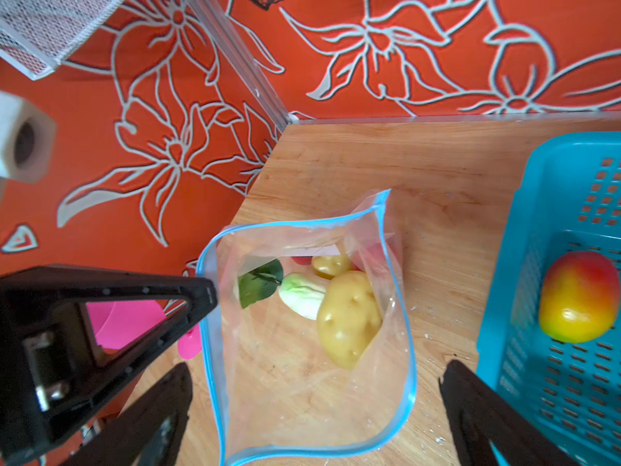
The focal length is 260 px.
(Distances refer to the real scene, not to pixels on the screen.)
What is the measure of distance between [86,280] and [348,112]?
0.557 metres

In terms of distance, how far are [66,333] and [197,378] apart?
0.395 m

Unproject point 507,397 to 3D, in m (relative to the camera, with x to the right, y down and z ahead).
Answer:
(0.158, 0.123, 0.207)

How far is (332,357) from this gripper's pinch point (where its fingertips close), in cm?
19.8

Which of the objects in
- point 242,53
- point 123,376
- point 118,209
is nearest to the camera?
point 123,376

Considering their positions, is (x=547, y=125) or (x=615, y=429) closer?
(x=615, y=429)

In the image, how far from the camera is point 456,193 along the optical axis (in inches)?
14.43

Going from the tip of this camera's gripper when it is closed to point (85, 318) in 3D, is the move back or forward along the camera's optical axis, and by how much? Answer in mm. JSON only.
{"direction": "forward", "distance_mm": 34}

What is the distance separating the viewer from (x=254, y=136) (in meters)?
0.666

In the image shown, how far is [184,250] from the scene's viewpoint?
0.597 metres

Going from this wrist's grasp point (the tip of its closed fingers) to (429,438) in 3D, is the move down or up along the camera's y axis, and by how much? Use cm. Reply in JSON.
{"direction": "down", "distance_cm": 14.9}

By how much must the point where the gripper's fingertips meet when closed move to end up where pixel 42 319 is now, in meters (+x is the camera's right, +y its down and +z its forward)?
(-0.110, -0.015, 0.014)

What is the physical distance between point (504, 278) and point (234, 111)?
0.606 metres

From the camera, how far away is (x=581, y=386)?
9.01 inches

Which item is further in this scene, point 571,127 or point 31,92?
point 31,92

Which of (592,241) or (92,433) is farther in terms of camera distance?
(92,433)

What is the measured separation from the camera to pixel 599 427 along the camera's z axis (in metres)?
0.216

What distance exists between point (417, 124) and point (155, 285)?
1.540ft

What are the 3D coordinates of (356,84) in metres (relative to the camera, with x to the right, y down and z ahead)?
(0.090, -0.273, 0.498)

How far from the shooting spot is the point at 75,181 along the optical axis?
0.436 metres

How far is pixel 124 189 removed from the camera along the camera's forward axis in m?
0.487

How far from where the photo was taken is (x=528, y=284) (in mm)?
227

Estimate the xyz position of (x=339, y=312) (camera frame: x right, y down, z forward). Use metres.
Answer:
(0.030, 0.076, 0.273)

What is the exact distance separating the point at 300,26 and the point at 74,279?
0.502m

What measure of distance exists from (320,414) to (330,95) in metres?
0.543

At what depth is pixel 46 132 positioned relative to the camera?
0.143 meters

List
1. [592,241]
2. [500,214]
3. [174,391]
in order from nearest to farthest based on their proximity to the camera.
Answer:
[174,391] → [592,241] → [500,214]
